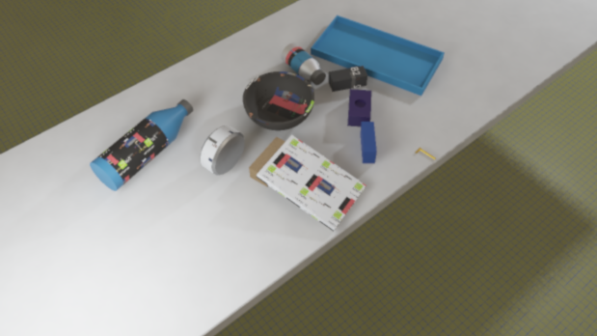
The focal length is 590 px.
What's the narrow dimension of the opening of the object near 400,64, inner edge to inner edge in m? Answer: about 0.113 m
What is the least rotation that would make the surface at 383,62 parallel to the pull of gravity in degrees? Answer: about 90°
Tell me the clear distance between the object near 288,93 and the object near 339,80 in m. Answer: about 0.052 m
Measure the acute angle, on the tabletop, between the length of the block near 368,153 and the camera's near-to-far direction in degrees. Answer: about 2°
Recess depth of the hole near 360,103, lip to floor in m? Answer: about 0.007 m
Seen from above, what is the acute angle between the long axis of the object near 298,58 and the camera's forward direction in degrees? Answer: about 37°
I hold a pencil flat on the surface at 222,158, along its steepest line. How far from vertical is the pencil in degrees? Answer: about 1°
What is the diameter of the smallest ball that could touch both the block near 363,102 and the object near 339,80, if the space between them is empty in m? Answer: about 0.026 m
